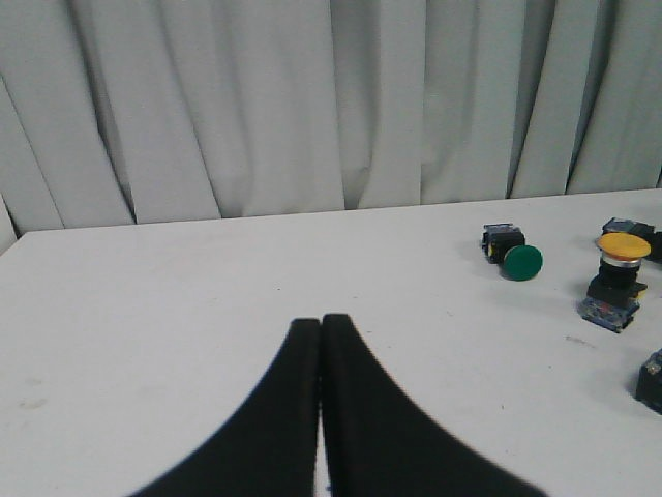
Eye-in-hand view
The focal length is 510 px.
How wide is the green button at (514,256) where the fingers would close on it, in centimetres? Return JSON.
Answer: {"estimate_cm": 4}
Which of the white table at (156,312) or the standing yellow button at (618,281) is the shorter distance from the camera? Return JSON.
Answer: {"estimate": "standing yellow button"}
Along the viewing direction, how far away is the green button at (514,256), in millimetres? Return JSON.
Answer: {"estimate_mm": 522}
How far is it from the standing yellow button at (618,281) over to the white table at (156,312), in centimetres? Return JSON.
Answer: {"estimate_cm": 44}
